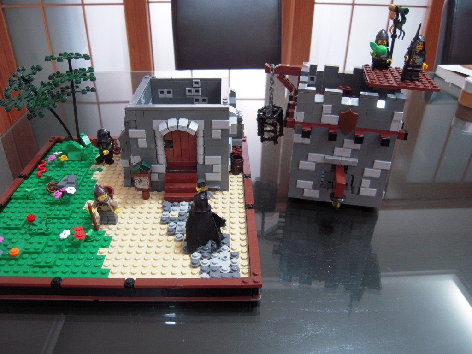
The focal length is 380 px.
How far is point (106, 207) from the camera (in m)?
0.338
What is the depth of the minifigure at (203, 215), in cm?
32.3
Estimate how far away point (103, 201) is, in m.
0.338
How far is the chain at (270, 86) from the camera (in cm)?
43.1
